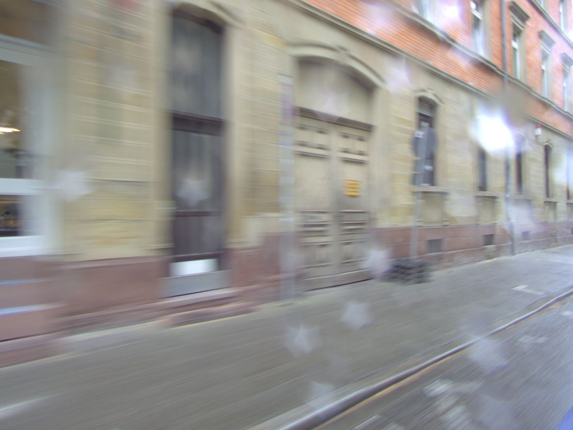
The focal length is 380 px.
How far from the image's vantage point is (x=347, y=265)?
23.3 feet

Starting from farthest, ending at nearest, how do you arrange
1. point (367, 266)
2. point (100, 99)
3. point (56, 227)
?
1. point (367, 266)
2. point (100, 99)
3. point (56, 227)

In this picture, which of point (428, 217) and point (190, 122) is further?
point (428, 217)

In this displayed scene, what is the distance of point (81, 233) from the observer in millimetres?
4020

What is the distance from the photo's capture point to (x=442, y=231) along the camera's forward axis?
351 inches

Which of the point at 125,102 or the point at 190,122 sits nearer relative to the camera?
the point at 125,102

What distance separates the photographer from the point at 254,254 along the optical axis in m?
5.42

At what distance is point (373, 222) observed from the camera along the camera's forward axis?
7644mm

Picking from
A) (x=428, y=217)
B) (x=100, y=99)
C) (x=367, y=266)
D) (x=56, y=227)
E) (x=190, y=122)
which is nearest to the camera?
(x=56, y=227)

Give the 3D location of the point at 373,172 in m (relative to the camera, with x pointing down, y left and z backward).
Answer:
(-0.81, -1.75, -7.68)

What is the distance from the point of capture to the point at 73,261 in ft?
12.9

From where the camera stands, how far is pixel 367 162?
24.9 ft

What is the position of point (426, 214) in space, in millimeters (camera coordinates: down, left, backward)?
(-21, -3160, -8632)

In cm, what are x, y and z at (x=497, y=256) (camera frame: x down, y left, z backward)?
(113, -596, -1081)

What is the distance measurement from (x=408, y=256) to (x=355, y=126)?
2.72m

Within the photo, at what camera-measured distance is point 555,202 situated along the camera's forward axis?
49.3 feet

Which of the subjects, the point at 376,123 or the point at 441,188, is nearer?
the point at 376,123

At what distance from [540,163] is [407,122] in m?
8.69

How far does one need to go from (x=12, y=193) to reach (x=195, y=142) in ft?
6.89

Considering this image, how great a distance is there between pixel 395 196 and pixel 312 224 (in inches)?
86.5

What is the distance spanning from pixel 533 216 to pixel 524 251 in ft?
5.25

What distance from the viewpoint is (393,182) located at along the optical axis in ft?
25.4

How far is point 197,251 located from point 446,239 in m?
6.34
